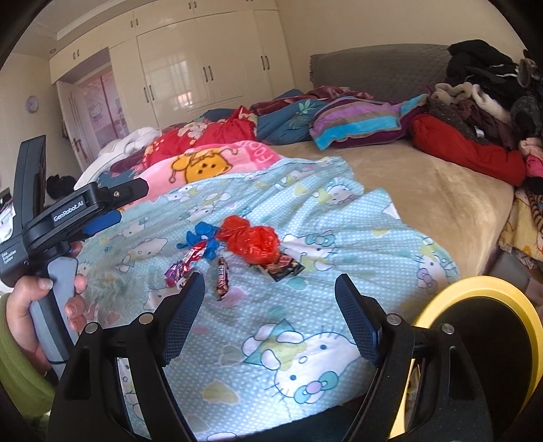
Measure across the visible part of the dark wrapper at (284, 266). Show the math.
Actual size ≈ 4.0 cm
Opposite edges: (270, 275), (296, 260)
Size in the image = √((296 − 270)² + (275 − 260)²) = 30 px
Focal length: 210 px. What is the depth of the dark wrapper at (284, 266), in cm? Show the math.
Depth = focal length × actual size / size in the image = 210 × 4.0 / 30 = 28.0 cm
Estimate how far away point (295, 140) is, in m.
0.87
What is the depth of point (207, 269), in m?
0.32
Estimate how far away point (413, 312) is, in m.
0.19
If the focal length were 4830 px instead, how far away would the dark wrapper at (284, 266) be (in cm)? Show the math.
Depth = focal length × actual size / size in the image = 4830 × 4.0 / 30 = 644.0 cm
